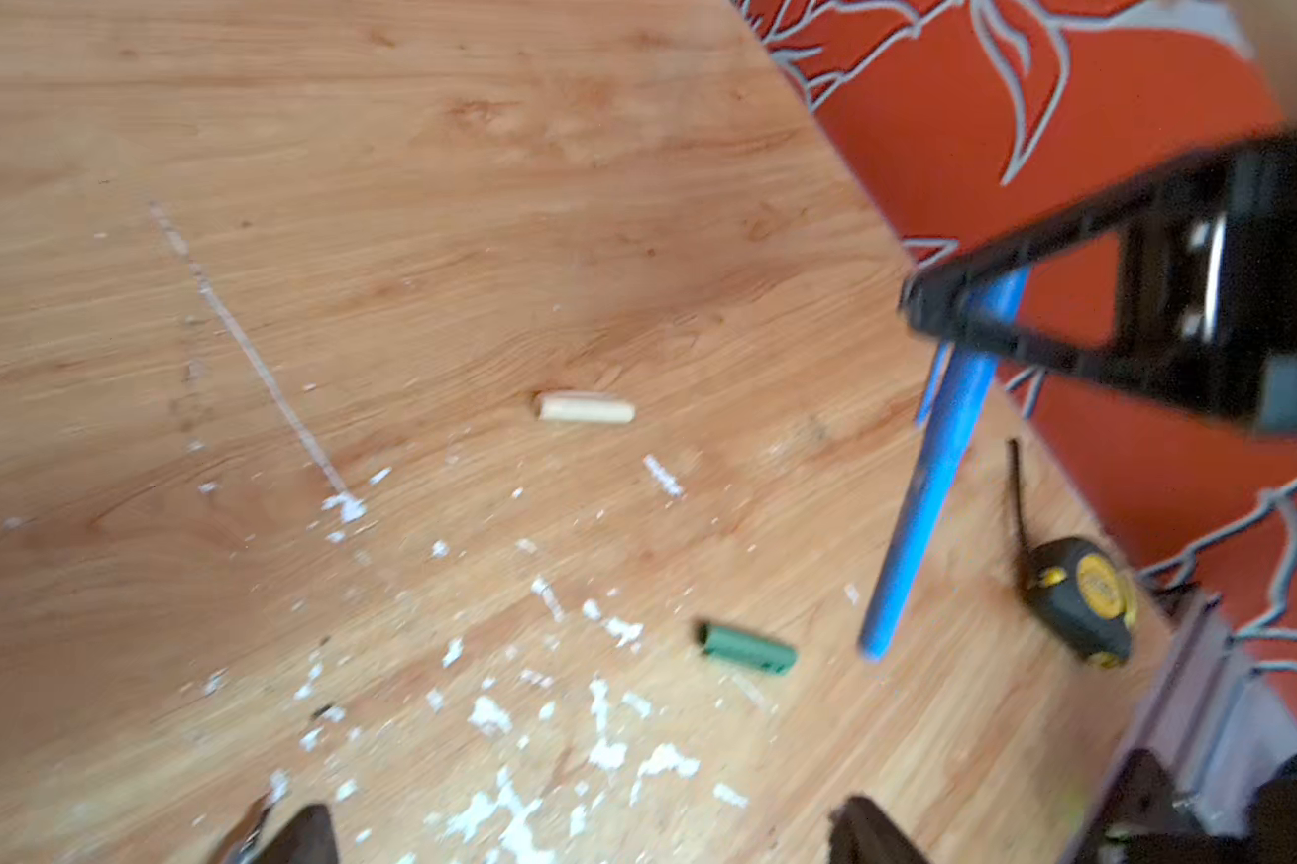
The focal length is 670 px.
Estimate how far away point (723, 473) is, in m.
0.408
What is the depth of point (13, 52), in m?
0.327
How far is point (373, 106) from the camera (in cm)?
41.0
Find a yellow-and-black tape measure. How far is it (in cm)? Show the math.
Pixel: (1080, 594)
Edges: (1020, 590), (1083, 538)
Apparent size = √((1083 − 1020)² + (590 − 538)²) = 82 px
True size ≈ 5.6 cm
Depth = focal length × true size ÷ apparent size = 670 × 5.6 ÷ 82 = 45.8 cm
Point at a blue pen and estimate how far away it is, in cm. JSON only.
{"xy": [968, 372], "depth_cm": 21.5}
